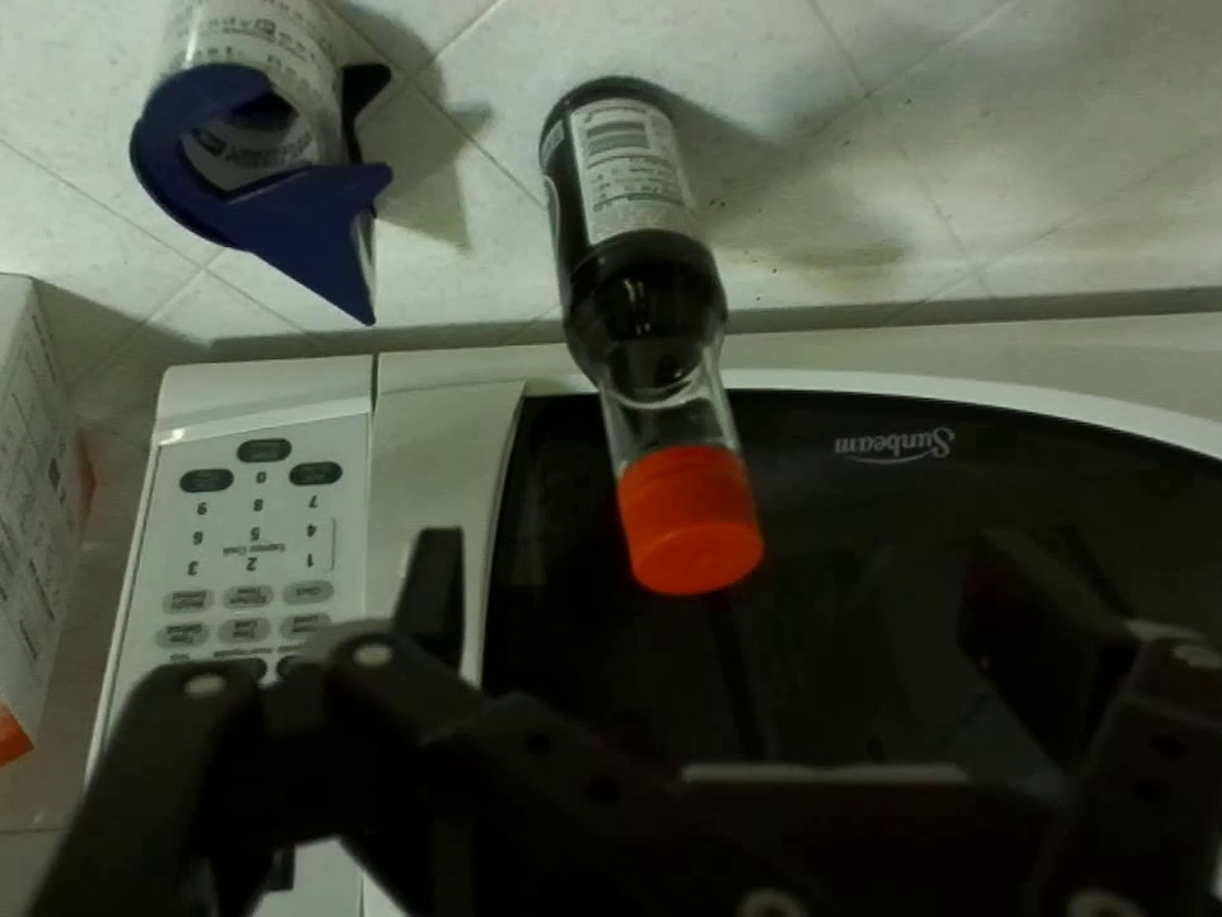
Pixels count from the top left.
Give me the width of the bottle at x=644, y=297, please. around 44 mm
